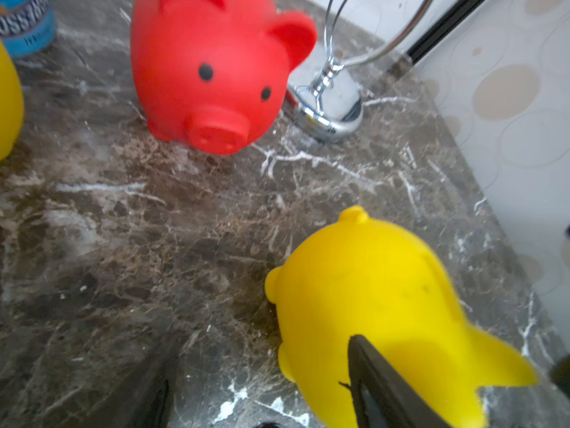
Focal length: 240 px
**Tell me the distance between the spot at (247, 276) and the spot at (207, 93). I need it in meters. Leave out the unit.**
0.118

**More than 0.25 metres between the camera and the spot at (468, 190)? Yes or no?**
yes

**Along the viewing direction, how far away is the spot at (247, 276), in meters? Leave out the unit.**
0.178

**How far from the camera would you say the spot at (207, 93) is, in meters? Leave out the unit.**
0.124

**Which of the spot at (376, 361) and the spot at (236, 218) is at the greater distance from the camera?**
spot at (236, 218)

